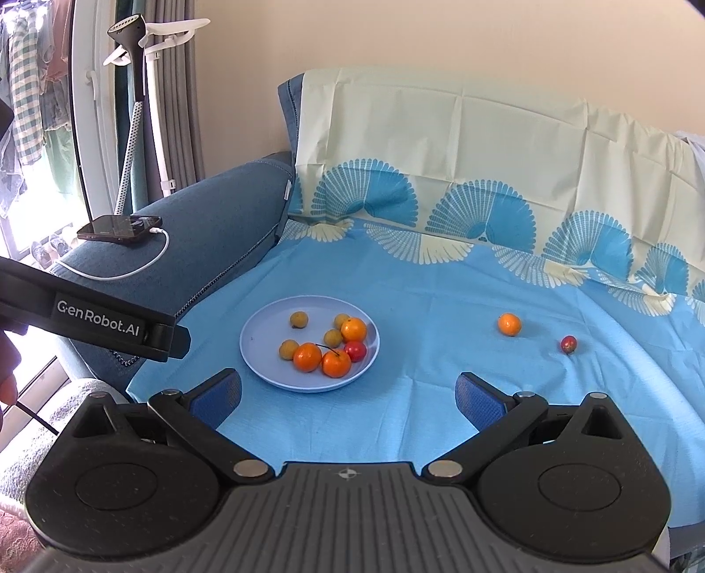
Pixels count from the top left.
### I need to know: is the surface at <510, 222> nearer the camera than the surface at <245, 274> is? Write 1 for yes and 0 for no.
0

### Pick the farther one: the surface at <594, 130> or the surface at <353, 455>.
In this photo, of the surface at <594, 130> and the surface at <353, 455>, the more distant one is the surface at <594, 130>.

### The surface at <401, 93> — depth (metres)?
Looking through the camera, the surface at <401, 93> is about 0.652 m away.

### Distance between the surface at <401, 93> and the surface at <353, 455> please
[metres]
distance from the surface at <401, 93> to the surface at <353, 455> is roughly 0.726 m

